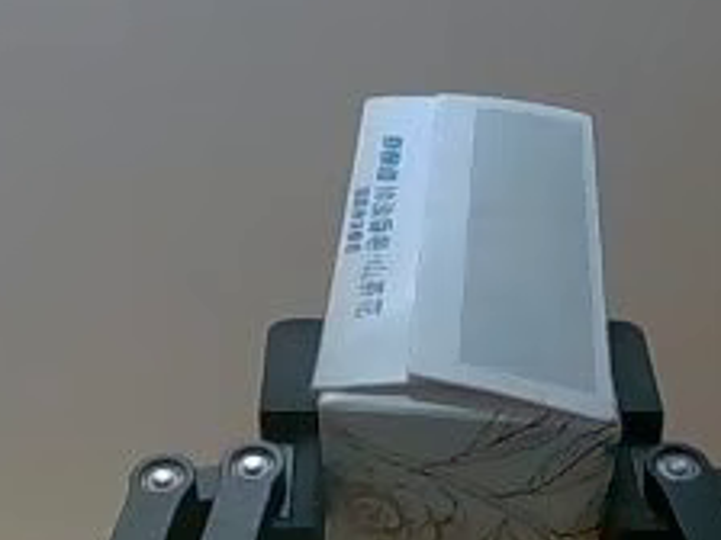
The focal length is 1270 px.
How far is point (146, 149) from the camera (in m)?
0.482
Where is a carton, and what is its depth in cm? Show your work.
Pixel: (461, 364)
Opposite edges: (316, 368), (605, 355)
Apparent size = √((605 - 316)² + (368 - 355)²) = 289 px
Physical size ≈ 3.4 cm
Depth = focal length · physical size / apparent size = 1270 · 3.4 / 289 = 14.9 cm
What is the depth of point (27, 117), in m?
0.495
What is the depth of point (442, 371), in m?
0.147
